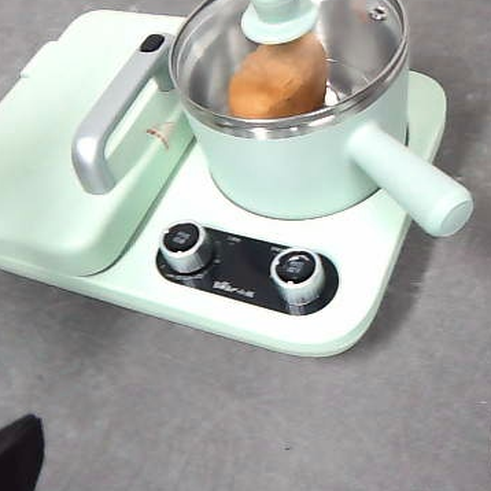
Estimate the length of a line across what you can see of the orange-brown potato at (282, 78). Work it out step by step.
Actual span: about 6.8 cm
Endpoints: (229, 89), (327, 69)
Span in pixels = sqrt((327 - 229)^2 + (89 - 69)^2) = 100 px
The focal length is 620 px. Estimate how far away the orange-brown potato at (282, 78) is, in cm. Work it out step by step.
Distance from the camera = focal length * actual span / span in pixels = 620 * 6.8 / 100 = 42.2 cm
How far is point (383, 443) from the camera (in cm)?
39.5
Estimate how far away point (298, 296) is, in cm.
38.9
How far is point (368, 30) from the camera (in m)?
0.411
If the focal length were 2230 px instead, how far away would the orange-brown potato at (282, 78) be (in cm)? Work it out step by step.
Distance from the camera = focal length * actual span / span in pixels = 2230 * 6.8 / 100 = 151.6 cm
